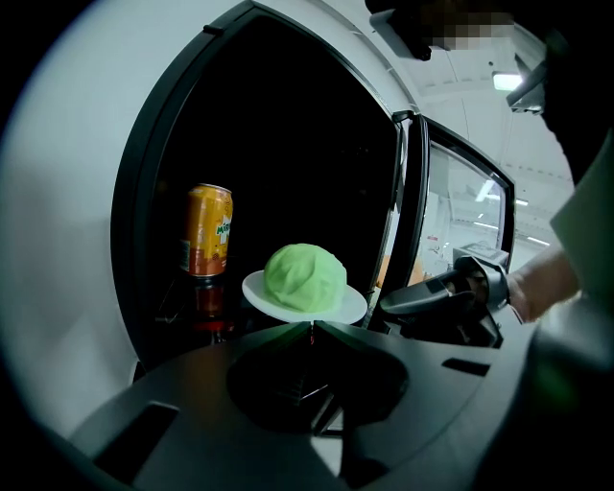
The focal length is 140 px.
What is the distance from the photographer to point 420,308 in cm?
12.0

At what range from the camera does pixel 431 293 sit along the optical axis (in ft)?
0.397

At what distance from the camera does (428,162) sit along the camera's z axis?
0.187 meters

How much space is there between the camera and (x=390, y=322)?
0.142m

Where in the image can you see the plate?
(351, 305)

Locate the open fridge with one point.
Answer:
(141, 163)

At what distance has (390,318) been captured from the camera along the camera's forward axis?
0.458 ft
